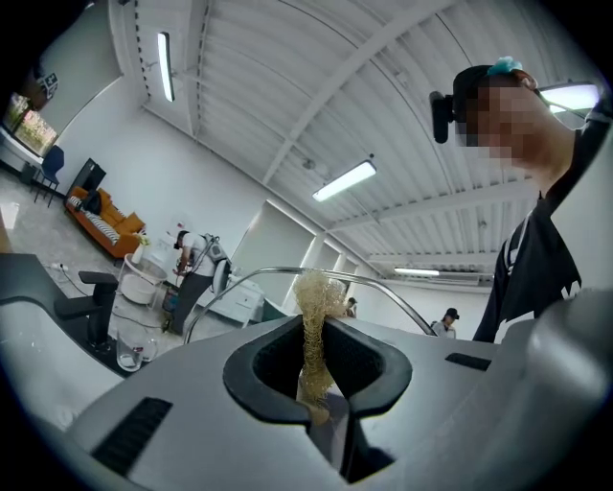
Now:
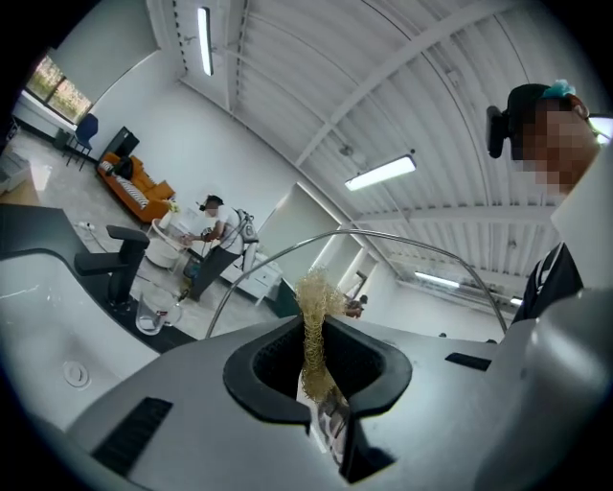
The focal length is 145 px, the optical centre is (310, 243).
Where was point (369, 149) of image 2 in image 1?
[330, 159]
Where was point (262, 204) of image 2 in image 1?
[234, 226]
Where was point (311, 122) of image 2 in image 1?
[273, 139]
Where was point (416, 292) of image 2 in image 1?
[399, 287]
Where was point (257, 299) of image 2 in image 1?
[242, 324]
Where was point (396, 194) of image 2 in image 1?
[362, 198]
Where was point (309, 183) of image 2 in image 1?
[279, 199]
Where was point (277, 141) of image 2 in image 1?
[242, 161]
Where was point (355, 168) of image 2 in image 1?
[320, 179]
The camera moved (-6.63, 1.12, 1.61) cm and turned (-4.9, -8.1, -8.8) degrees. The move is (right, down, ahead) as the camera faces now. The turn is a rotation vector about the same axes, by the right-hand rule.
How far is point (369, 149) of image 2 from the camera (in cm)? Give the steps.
In image 1: (330, 159)
Lens distortion: too large to triangulate
Estimated depth ≈ 176.2 cm
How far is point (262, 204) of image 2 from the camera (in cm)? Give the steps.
In image 1: (234, 226)
Lens distortion: small
With the camera's turn undone = (234, 226) rotated by (4.9, 8.1, 8.8) degrees = (262, 205)
Disparity in y = 205 − 204 = 1 px, too small to triangulate
Estimated depth ≈ 283.3 cm
